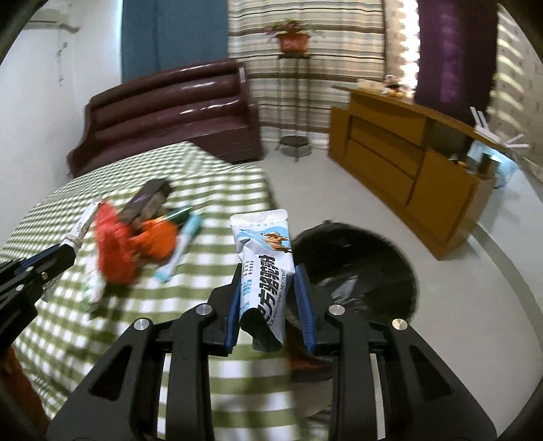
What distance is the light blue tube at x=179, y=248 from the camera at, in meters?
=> Looks like 0.205 m.
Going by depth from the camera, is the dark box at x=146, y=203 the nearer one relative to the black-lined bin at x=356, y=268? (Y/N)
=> Y
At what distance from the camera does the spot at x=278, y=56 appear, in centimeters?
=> The depth is 132.8 cm.
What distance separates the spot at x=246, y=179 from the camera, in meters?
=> That's 0.329 m.
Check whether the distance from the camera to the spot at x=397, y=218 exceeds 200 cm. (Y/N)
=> N
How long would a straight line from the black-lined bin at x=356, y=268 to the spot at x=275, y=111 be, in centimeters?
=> It comes to 195.8 cm.
